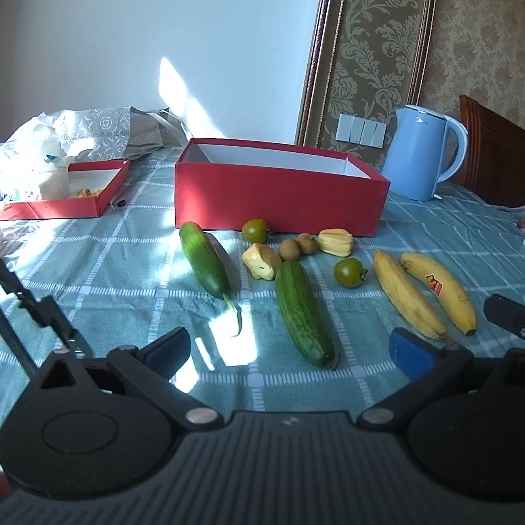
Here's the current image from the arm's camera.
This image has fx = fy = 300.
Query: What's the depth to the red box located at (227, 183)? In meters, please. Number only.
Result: 0.376
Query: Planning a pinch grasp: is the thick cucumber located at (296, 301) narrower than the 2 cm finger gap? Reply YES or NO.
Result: NO
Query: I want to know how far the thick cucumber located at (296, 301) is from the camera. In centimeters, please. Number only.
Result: 27.4
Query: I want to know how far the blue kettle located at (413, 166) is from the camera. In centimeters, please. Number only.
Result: 67.7
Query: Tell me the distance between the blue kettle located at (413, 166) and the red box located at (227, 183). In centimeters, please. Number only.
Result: 50.4
